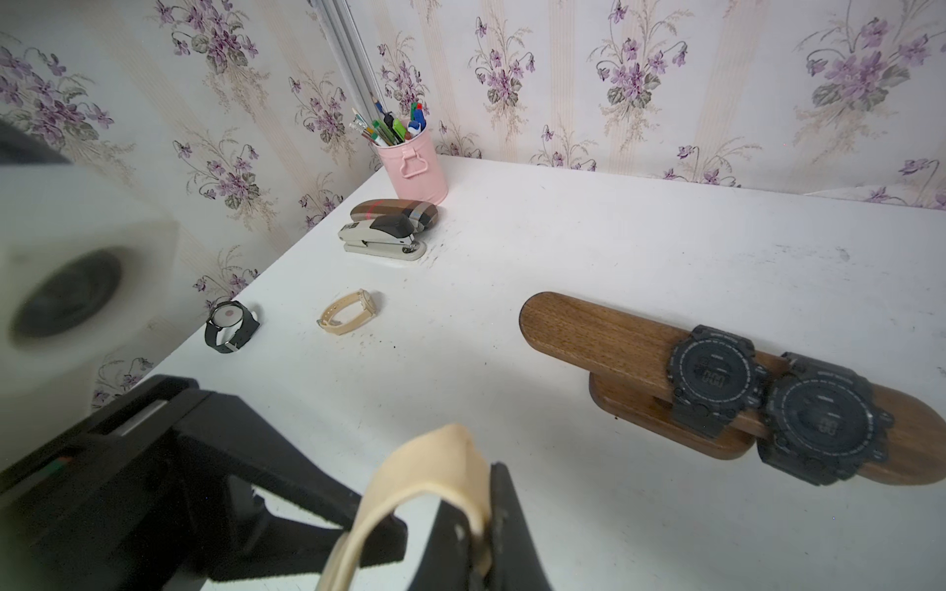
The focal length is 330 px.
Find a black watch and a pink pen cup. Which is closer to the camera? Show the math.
Black watch: at (823, 417), depth ~ 18.5 cm
Pink pen cup: at (415, 173), depth ~ 53.4 cm
Comparison: 18.5 < 53.4
Closer to the camera: black watch
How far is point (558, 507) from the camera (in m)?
0.27
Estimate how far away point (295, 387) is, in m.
0.41
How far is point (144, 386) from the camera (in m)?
0.12
